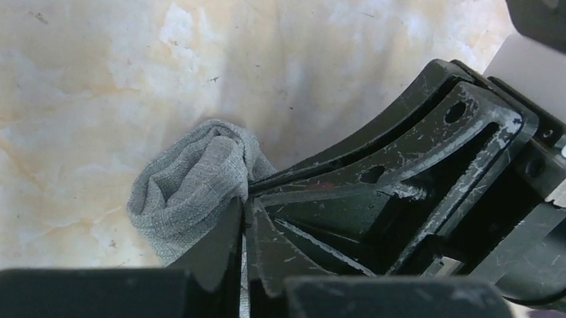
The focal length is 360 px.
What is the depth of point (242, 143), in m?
0.166
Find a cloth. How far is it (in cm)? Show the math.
Pixel: (201, 173)
Edges: (138, 231), (252, 135)
Size in pixels = sqrt((252 - 138)**2 + (231 - 135)**2) = 149 px
True size ~ 6.6 cm
Depth = focal length * true size / size in pixels = 360 * 6.6 / 149 = 15.9 cm
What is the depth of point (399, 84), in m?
0.219
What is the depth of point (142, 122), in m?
0.162
